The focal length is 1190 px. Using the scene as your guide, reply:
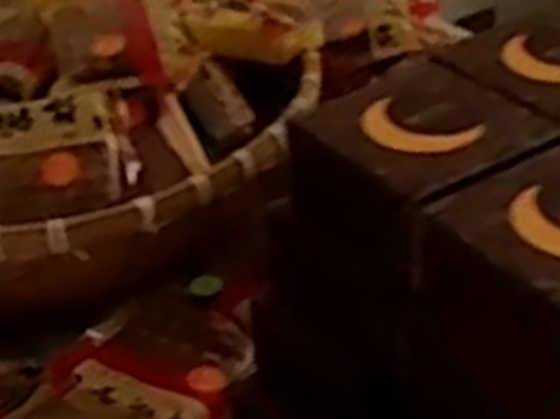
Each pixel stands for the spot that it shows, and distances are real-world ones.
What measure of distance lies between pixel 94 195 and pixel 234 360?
0.114 meters

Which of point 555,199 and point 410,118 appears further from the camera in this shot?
point 410,118

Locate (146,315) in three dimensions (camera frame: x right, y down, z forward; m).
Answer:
(-0.075, 0.059, 0.665)

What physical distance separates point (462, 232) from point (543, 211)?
1.27 inches

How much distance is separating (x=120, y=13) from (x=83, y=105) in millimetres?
74

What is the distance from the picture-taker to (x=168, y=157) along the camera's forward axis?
0.661 meters

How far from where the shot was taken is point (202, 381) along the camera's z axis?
61.5 cm

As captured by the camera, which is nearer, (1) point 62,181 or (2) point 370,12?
(1) point 62,181

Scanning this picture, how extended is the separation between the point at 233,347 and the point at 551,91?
0.214 metres

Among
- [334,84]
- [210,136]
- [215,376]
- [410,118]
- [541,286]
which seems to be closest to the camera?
[541,286]

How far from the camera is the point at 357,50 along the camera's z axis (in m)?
0.851

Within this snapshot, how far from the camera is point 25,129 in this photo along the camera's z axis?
0.640 m

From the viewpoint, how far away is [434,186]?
0.487 m

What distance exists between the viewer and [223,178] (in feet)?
2.124

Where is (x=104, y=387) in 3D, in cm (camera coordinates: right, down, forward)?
(-9.1, 9.3, 61.7)

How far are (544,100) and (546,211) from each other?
0.084 meters

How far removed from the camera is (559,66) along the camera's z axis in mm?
553

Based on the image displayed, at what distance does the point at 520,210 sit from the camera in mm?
466

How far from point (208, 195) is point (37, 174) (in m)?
0.093

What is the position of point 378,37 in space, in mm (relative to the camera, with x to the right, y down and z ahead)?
(69, -122, 853)

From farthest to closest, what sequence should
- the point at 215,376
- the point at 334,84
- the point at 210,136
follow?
the point at 334,84, the point at 210,136, the point at 215,376

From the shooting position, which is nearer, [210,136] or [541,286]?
[541,286]

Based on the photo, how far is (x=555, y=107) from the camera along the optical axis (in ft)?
1.733
